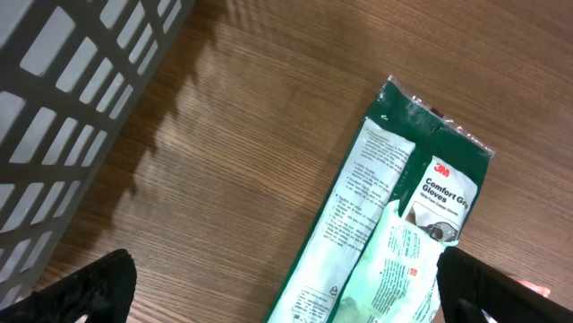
Prompt: Which way should the wrist camera pan, left or right, to bring the grid near (84, 46) to the middle of the image?
Response: left

Prompt: Which direction, right or left, is a sideways-moving arm going if it passes over the grid near (84, 46) before the packet near (408, 140)?
Response: right

Prompt: Which way should the gripper drift, right or left, to steer clear of the packet near (408, 140)?
Response: left

Prompt: Does `assert z(the packet near (408, 140)) >= z(the grid near (84, 46))` pass, with z the distance along the camera's optical axis?
Response: yes

